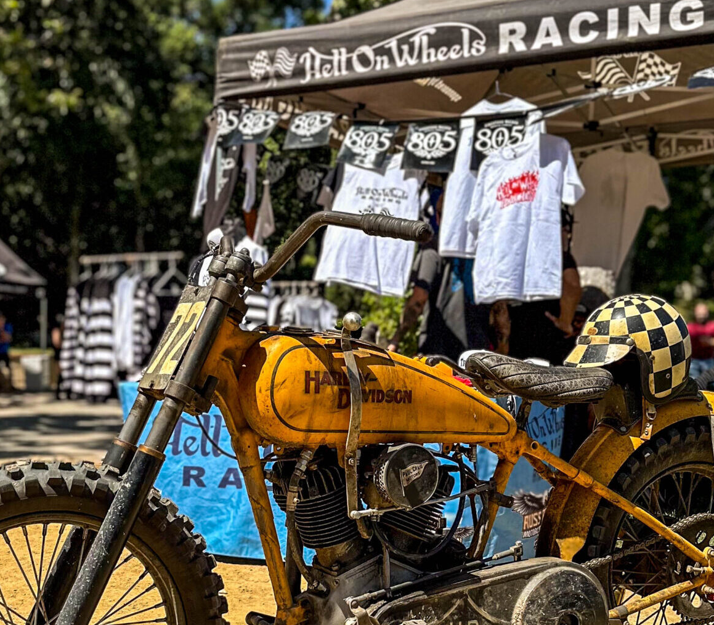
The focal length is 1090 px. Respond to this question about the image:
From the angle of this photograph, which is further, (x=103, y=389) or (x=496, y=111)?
(x=103, y=389)

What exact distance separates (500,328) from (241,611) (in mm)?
3375

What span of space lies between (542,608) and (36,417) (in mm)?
14589

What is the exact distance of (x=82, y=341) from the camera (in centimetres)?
1933

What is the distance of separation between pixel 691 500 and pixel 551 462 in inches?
33.4

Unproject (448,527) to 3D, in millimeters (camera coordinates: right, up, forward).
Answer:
(332, -777, 3914)

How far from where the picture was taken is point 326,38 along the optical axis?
749cm

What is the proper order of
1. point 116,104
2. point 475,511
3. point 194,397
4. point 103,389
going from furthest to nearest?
1. point 116,104
2. point 103,389
3. point 475,511
4. point 194,397

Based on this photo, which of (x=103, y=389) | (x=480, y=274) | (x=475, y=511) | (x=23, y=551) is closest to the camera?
(x=475, y=511)

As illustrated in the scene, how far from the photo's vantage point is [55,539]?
3223mm

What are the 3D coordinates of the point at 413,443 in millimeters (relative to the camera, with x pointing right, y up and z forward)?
(174, -403, 3333)

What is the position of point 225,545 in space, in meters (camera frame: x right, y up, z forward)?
(-0.76, -1.34, 6.20)

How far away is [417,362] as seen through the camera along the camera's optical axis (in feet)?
11.3

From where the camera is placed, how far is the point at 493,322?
7889 millimetres

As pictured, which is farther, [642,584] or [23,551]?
[23,551]

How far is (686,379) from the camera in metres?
3.98

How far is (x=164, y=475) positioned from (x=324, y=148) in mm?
4189

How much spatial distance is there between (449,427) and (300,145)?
4.68 metres

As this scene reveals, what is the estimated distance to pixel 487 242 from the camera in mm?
7154

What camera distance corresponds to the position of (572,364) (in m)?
3.94

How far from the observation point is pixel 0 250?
23.4 m

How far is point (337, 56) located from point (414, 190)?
107cm
